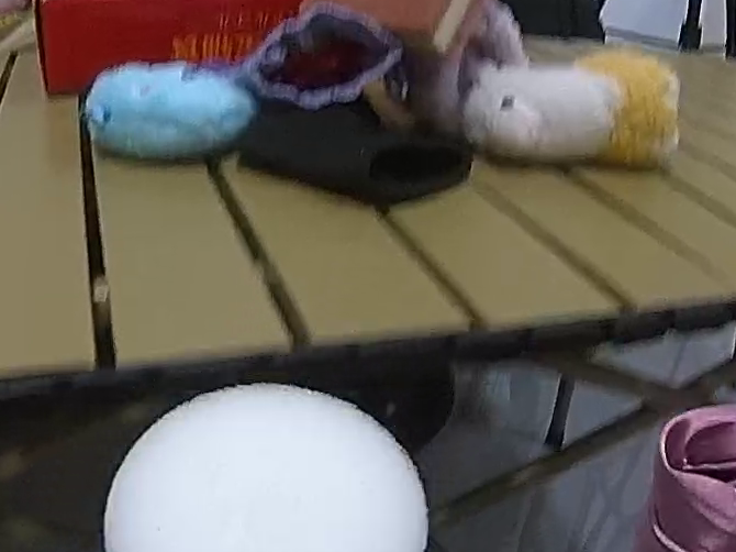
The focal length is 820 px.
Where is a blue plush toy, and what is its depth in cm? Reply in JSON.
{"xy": [169, 114], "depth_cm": 38.0}
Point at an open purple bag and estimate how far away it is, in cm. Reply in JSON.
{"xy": [329, 57], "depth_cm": 40.6}
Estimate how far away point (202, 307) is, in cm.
27.4
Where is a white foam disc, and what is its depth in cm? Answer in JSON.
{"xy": [265, 549], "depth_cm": 12.8}
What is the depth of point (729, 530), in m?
0.17
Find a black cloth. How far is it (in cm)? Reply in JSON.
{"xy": [350, 156], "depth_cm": 34.5}
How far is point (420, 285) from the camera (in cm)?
28.8
